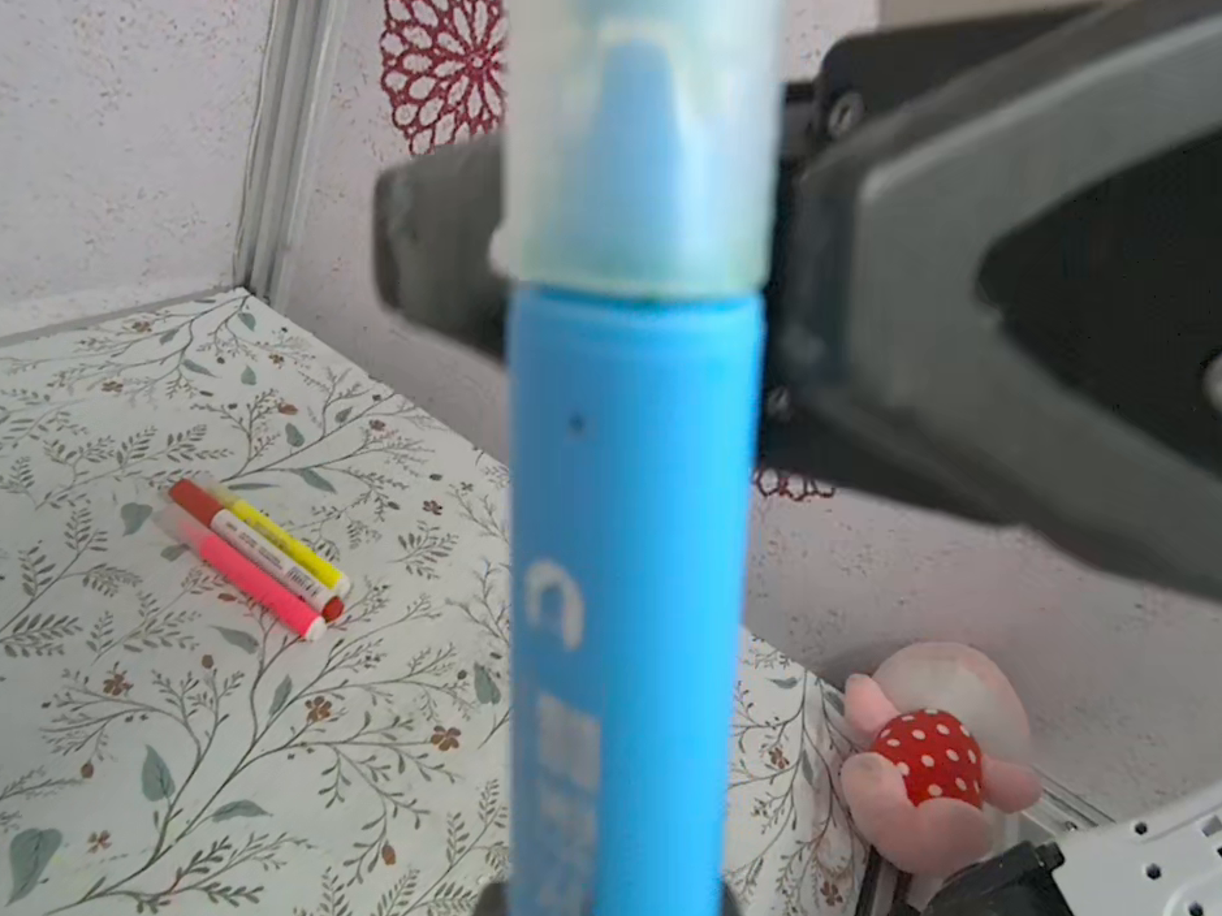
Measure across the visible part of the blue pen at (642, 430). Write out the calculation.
Actual size ≈ 1.5 cm
Edges: (511, 423), (753, 437)
Size in pixels = √((753 - 511)² + (437 - 423)²) = 242 px
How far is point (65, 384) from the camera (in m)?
0.650
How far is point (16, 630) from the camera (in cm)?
47.9
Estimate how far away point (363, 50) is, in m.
0.784
